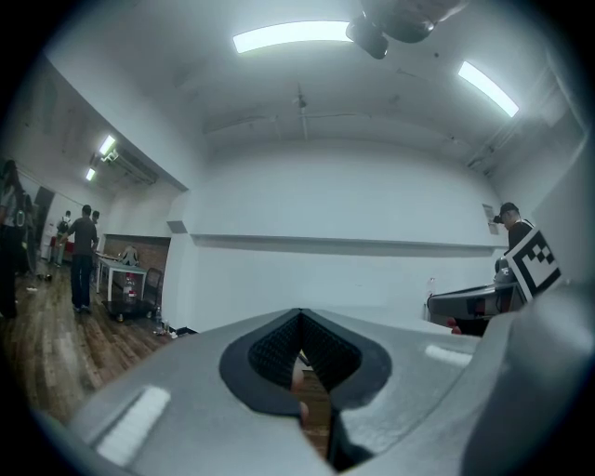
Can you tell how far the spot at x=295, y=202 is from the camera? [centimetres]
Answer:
157.0
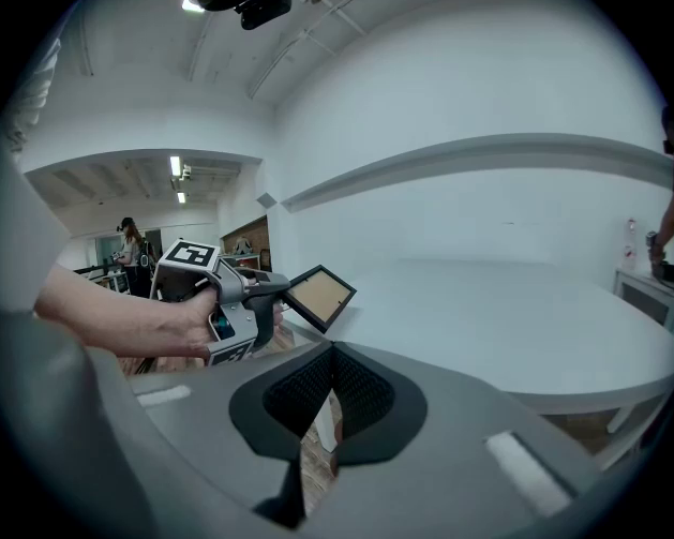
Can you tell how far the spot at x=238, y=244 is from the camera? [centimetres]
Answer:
315.3
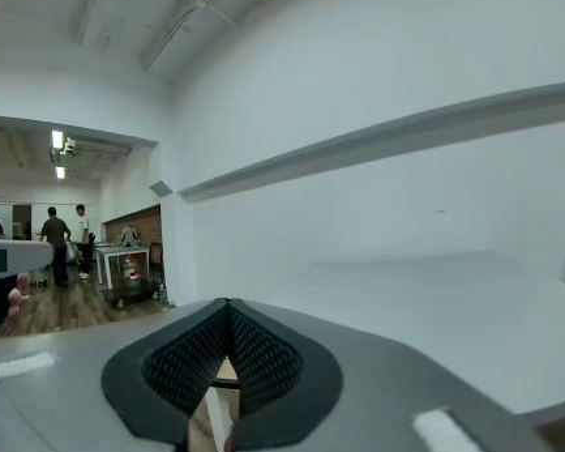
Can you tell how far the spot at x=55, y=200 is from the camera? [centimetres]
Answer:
327.5
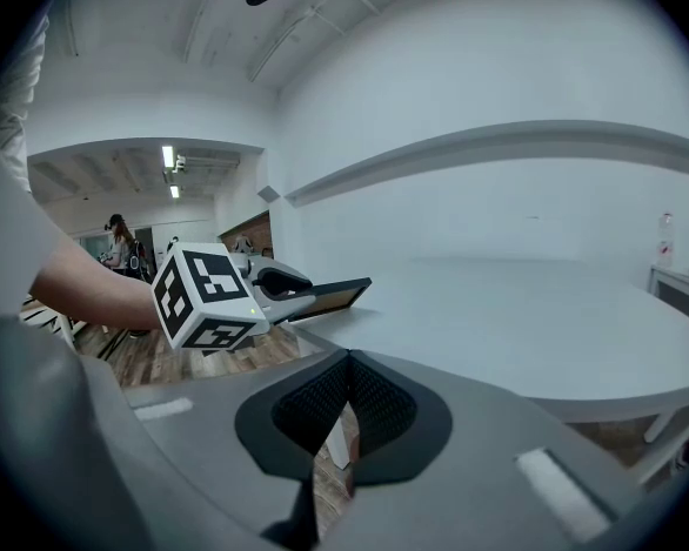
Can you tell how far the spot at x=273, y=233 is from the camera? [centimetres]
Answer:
220.7
